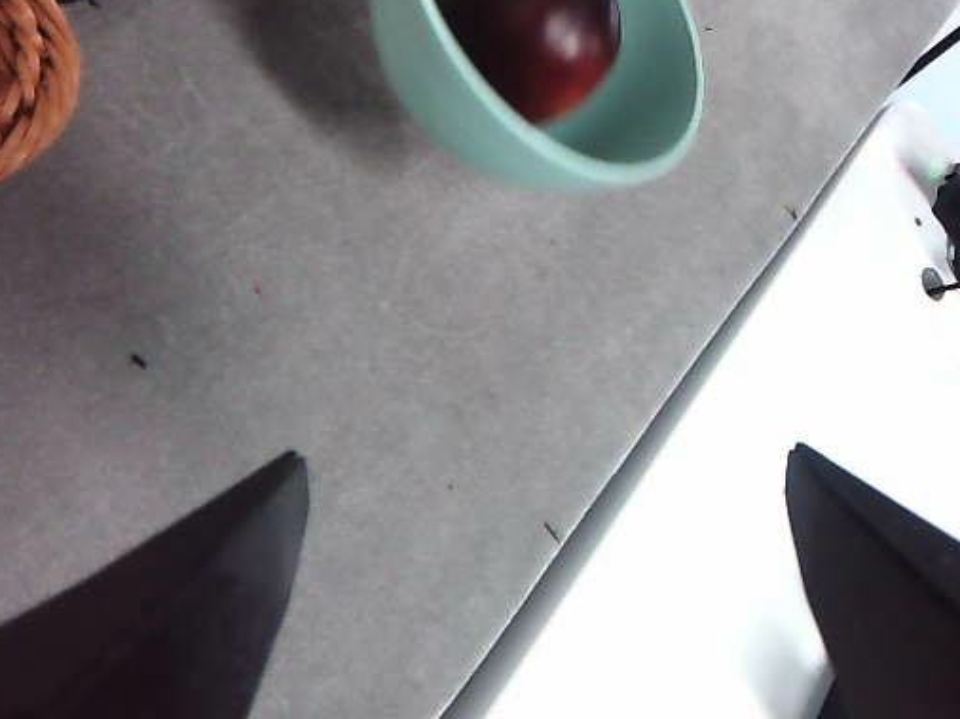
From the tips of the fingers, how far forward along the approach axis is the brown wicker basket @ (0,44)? 0.119 meters
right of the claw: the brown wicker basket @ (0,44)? No
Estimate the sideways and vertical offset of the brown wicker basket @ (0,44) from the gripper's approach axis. 0.139 meters to the left, then 0.047 meters up
